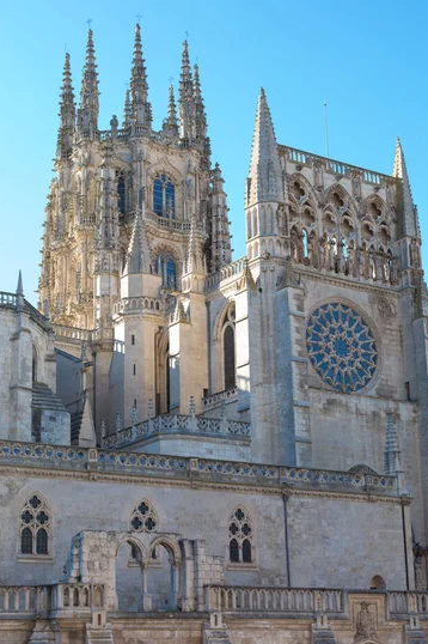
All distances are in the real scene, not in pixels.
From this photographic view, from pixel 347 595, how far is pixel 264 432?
52.3 feet

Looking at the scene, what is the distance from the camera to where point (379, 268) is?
5214 centimetres

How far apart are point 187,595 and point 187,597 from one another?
58 millimetres

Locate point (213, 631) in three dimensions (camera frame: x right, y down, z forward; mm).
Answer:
(-14, 7470, 26906)

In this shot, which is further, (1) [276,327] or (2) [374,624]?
(1) [276,327]

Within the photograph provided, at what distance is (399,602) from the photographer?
30.7 metres

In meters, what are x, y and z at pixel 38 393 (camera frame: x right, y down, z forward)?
(-7.20, 2.92, 45.83)

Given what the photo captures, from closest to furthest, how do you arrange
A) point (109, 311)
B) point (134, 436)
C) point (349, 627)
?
point (349, 627), point (134, 436), point (109, 311)

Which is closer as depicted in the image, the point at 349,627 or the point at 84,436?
the point at 349,627

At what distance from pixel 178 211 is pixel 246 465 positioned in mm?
37405

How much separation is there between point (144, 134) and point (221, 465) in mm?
39266

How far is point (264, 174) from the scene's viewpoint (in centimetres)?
4868

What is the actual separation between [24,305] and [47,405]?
162 inches

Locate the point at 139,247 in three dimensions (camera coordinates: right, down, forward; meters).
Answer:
(-3.58, -3.58, 53.44)

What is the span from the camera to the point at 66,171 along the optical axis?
72534 mm

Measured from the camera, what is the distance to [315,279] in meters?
49.3

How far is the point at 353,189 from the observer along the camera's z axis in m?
52.9

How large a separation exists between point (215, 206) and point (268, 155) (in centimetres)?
2346

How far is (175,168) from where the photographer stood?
72.7 meters

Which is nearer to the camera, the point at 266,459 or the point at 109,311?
the point at 266,459

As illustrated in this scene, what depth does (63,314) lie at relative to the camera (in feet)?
226

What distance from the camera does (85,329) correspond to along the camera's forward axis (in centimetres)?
6294

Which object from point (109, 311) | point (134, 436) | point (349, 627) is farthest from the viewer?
point (109, 311)
